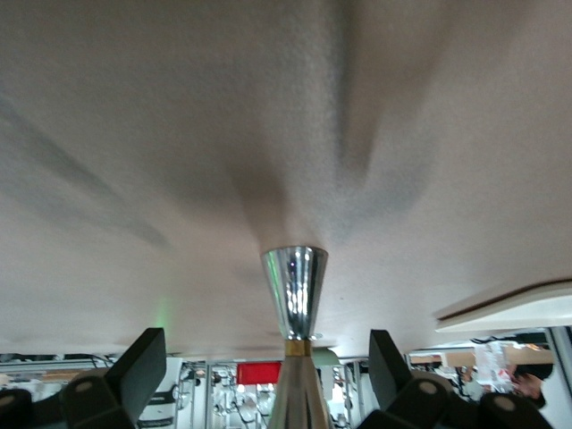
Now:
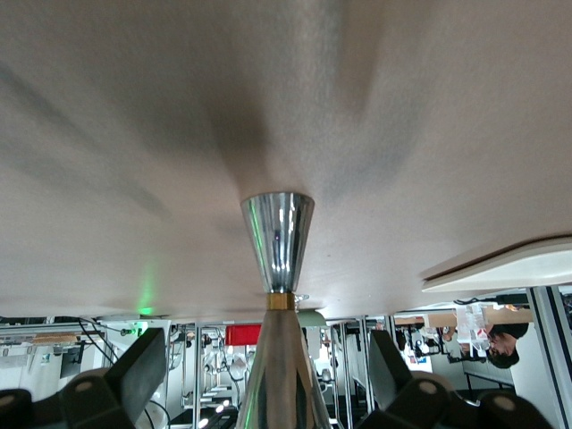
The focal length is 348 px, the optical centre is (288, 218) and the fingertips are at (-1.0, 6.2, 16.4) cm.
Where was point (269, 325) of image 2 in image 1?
[288, 371]
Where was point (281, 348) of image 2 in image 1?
[298, 393]
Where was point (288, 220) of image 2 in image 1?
[304, 271]
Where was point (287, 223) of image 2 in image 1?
[303, 275]
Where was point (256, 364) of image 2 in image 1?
[276, 409]
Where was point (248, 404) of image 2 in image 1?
out of view
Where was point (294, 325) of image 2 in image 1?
[311, 371]
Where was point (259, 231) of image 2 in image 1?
[278, 281]
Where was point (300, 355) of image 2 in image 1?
[317, 400]
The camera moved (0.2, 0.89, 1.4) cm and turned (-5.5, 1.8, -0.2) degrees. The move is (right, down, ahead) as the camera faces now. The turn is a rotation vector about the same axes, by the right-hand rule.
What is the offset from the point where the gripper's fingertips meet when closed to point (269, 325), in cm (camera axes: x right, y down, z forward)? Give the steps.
Same point in image 1: (288, 371)
Lens distortion: small
Corrected for the turn = (288, 371) rotated by (5.5, -1.8, 0.2) degrees = (277, 333)
Disparity in x = 277 − 269 = 8 px, too small to triangulate
Depth ≈ 16.5 cm
Right of the camera = (x − centre x) × depth / focal length = (269 − 288) × 16.5 / 348 = -0.9 cm
Down from the camera = (y − centre y) × depth / focal length = (325 − 218) × 16.5 / 348 = 5.1 cm
From the fingertips = (right, down, depth) − fingertips = (-0.9, 5.1, 16.5) − (-1.0, 6.2, 16.4) = (0.1, -1.1, 0.1) cm
Would the fingertips close on that exact spot? maybe
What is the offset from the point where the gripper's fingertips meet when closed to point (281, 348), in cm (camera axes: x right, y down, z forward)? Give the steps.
Same point in image 1: (298, 393)
Lens distortion: small
Corrected for the turn = (298, 393) rotated by (5.5, -1.8, 0.2) degrees = (286, 353)
Disparity in x = 286 − 281 = 5 px, too small to triangulate
Depth ≈ 15.5 cm
Right of the camera = (x − centre x) × depth / focal length = (281 − 288) × 15.5 / 348 = -0.3 cm
Down from the camera = (y − centre y) × depth / focal length = (348 − 218) × 15.5 / 348 = 5.8 cm
From the fingertips = (right, down, depth) − fingertips = (-0.3, 5.8, 15.5) − (-1.0, 6.2, 16.4) = (0.7, -0.4, -0.9) cm
Would the fingertips close on that exact spot? yes
